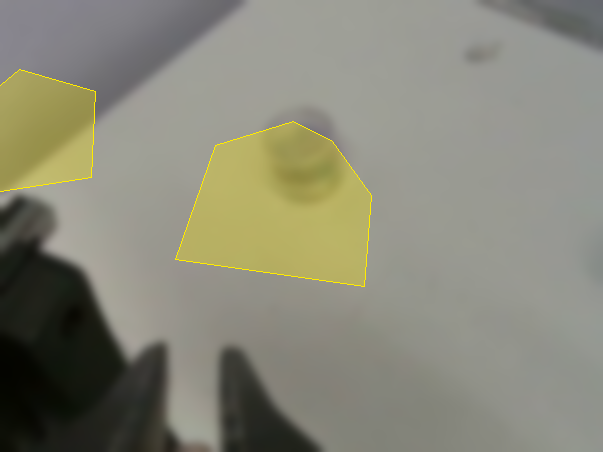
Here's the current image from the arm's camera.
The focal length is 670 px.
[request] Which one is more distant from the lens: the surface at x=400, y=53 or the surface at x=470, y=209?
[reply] The surface at x=400, y=53 is more distant.
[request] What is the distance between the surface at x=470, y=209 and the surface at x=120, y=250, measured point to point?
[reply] About 0.280 m, straight-line.
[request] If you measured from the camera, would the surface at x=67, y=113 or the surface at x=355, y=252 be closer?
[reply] The surface at x=355, y=252 is in front.
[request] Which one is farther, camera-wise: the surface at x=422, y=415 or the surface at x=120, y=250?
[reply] I'd go with the surface at x=120, y=250.
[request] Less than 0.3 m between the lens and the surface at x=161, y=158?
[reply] no
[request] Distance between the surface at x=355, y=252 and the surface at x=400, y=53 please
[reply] They're about 0.203 m apart.
